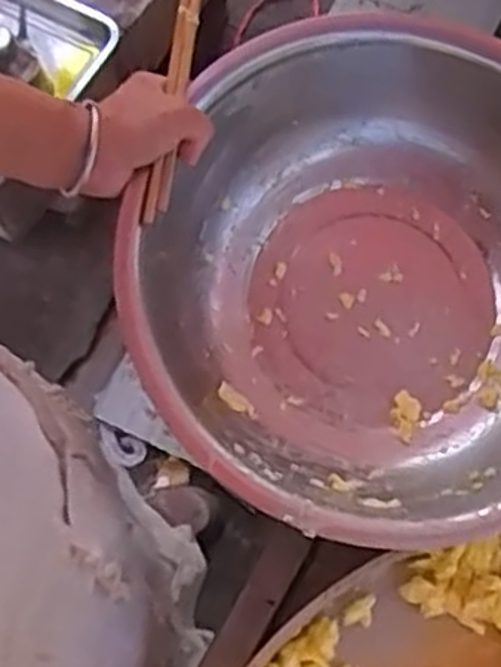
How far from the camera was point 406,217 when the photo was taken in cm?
75.8

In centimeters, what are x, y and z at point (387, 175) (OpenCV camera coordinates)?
(12.0, -13.8, 76.0)

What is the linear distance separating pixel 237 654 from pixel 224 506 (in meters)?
0.726

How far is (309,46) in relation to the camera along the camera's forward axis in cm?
65.2

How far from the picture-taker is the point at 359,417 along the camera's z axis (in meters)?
0.715

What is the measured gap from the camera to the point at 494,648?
624mm

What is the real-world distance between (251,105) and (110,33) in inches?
26.76

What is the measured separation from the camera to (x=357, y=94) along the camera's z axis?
72.8 centimetres

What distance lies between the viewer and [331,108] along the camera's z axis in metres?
0.736

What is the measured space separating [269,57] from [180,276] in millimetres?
183

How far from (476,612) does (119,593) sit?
24.1cm

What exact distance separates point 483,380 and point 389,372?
3.09 inches

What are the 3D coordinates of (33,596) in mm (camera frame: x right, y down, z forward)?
(-108, 133, 488)

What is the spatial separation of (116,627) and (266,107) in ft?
1.316

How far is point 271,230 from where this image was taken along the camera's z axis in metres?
0.743

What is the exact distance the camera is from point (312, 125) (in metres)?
0.740

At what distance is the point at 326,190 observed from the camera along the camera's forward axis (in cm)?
75.7

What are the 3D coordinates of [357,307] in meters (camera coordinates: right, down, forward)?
(0.091, -0.022, 0.738)
